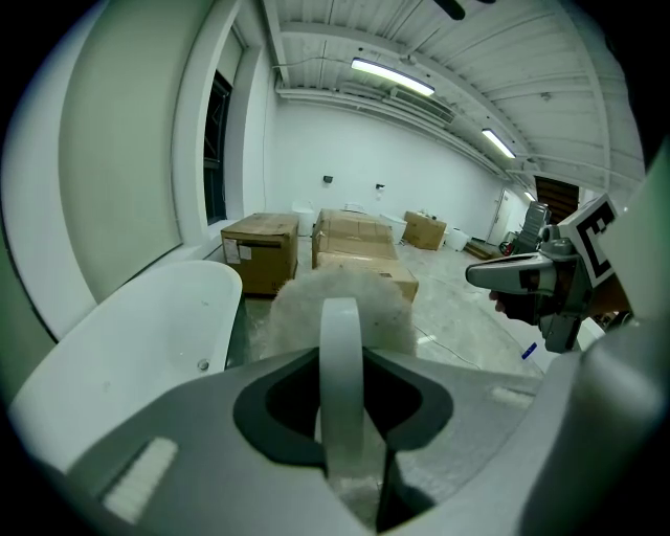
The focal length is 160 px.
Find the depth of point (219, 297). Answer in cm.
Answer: It's 56.6 centimeters away.
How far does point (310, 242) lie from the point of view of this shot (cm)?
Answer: Looks like 237.2 centimeters.
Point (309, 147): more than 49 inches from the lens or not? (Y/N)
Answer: Y.
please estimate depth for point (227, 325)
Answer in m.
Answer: Point (227, 325) sits about 0.318 meters away.
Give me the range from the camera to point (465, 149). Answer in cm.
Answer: That's 234.9 centimeters.
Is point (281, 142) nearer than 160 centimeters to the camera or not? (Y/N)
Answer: N.
